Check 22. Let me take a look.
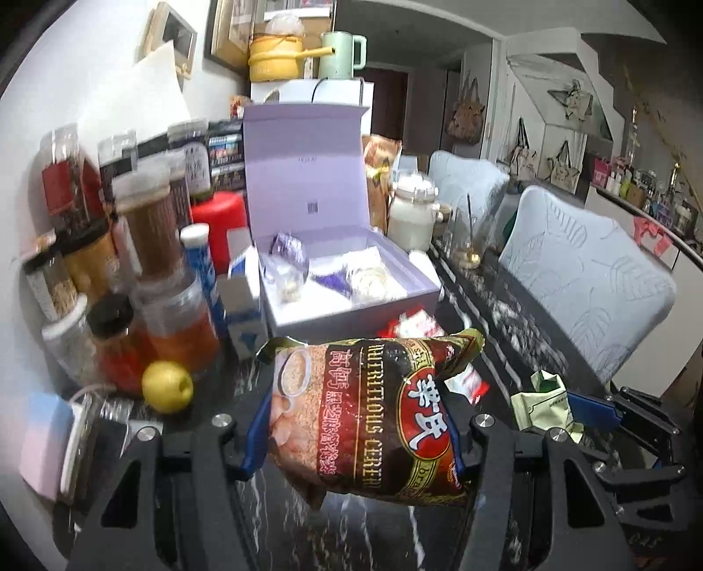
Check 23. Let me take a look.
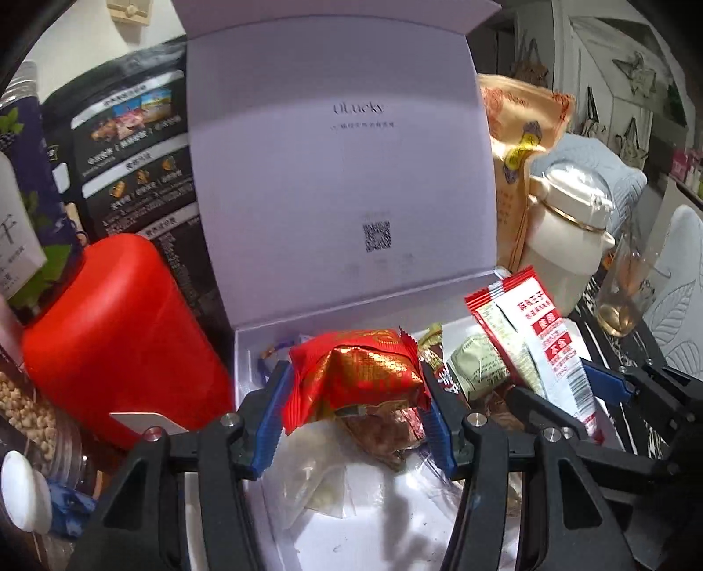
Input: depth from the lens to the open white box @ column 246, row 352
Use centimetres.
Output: 17.3 cm
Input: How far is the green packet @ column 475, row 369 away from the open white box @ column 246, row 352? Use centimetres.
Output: 16.1 cm
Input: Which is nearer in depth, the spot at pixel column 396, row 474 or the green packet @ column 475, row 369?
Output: The spot at pixel column 396, row 474
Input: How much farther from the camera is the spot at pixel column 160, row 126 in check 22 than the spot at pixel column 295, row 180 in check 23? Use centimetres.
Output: 20.1 cm
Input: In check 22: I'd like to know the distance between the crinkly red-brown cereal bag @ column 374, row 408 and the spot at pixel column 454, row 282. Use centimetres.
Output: 44.5 cm
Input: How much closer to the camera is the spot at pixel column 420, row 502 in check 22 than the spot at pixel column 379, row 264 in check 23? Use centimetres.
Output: 12.2 cm
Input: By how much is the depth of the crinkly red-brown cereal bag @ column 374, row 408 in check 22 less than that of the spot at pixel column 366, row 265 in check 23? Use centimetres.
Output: 11.0 cm
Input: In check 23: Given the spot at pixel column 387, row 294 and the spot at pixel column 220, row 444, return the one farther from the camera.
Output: The spot at pixel column 387, row 294
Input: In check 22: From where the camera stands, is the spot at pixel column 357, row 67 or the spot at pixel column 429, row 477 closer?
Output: The spot at pixel column 429, row 477
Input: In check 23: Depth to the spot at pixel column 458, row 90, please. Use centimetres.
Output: 15.1 cm
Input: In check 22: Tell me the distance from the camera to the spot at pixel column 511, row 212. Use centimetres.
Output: 193.4 cm
